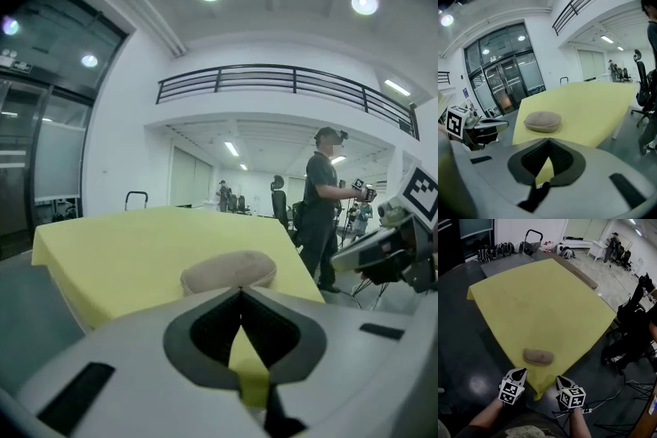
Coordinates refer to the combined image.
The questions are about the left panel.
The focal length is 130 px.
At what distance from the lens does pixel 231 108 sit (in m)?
1.927

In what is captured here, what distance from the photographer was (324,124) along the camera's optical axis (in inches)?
62.33

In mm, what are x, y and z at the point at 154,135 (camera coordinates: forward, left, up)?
(2959, 1666, 2094)

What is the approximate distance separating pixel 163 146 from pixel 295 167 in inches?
184.66

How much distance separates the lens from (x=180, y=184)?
4.579 m

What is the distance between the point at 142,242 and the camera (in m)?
0.392

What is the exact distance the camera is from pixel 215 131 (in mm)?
3241

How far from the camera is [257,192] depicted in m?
5.261

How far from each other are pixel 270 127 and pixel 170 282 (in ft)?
11.135

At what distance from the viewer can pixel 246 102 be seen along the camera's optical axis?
182.4 centimetres

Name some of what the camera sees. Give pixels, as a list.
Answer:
- case [228,270]

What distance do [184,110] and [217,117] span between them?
67.8cm

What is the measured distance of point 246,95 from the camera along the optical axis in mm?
1795

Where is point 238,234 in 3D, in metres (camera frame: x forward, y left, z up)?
(0.568, -0.085, -0.063)

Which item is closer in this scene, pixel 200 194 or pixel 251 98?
pixel 251 98

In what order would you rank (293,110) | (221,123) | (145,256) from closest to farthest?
(145,256) → (293,110) → (221,123)

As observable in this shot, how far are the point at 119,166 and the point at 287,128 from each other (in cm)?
365.9

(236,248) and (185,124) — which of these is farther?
(185,124)
